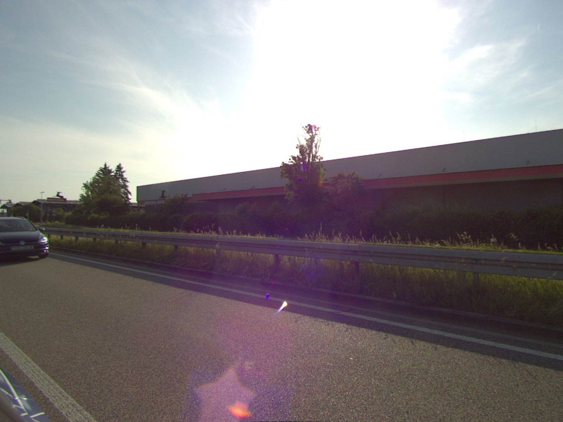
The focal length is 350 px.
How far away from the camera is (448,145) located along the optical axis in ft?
117

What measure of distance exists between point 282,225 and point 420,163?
1620cm

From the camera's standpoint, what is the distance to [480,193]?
1329 inches

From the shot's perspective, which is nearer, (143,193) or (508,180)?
(508,180)

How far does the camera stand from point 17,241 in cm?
1318

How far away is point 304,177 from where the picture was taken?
1434 inches

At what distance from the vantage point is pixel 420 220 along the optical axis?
27.5m

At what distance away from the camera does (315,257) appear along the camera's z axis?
6.82 meters

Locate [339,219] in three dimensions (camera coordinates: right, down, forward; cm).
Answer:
(538, 77, 3266)

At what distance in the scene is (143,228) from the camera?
58.7 meters

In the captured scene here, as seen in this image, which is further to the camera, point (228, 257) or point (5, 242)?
point (5, 242)

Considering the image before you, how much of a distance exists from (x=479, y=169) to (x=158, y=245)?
93.2 ft

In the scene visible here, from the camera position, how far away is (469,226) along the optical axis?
25373 millimetres

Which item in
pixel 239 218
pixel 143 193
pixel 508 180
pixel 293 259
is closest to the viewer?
pixel 293 259

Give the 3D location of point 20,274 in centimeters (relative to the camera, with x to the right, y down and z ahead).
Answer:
(-670, 159, 913)

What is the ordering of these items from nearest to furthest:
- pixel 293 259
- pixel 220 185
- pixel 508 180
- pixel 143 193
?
pixel 293 259 → pixel 508 180 → pixel 220 185 → pixel 143 193

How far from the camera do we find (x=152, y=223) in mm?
56264

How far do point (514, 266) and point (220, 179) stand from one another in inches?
2280

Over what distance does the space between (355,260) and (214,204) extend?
57.3 meters

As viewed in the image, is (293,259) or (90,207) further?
(90,207)

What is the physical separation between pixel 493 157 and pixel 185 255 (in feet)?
108

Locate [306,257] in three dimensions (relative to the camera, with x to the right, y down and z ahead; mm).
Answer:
(514, 925, 7185)

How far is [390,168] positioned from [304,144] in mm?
10921
